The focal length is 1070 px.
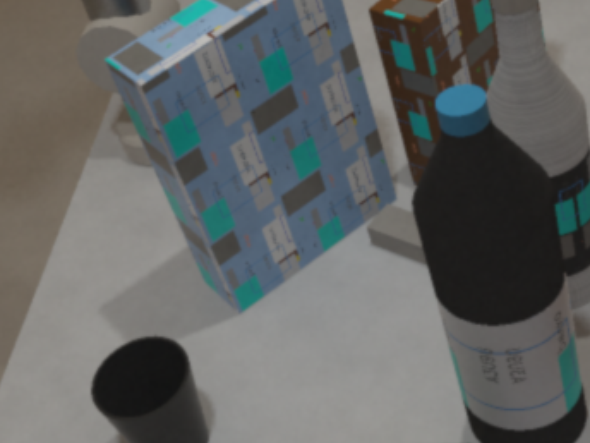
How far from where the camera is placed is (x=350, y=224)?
1045 millimetres

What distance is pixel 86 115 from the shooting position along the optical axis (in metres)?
2.520

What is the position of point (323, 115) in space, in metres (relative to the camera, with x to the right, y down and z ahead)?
(0.025, -0.094, 0.960)

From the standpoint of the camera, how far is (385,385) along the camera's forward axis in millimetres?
910

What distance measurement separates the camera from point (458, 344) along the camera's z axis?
2.506ft

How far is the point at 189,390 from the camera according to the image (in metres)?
0.853

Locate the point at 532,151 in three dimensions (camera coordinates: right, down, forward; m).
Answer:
(0.172, -0.051, 0.805)

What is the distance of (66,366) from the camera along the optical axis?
1.017 meters

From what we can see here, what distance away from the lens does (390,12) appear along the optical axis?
3.035 feet

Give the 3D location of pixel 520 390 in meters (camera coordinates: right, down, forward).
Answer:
(0.155, 0.117, 0.771)

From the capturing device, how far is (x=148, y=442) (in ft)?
2.808

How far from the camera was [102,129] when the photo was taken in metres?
1.294
